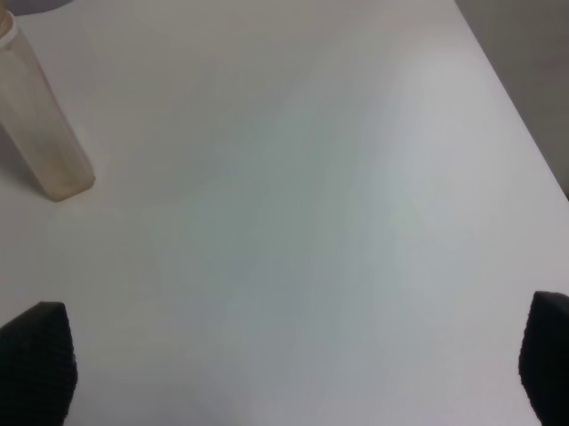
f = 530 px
### How far must I push the gripper forward so the fingertips line up with the bottle at (34, 122)?
13.3 inches from the fingertips.

### On which side, left or right, of the fingers is the bottle at (34, 122)?
Confirmed: left.

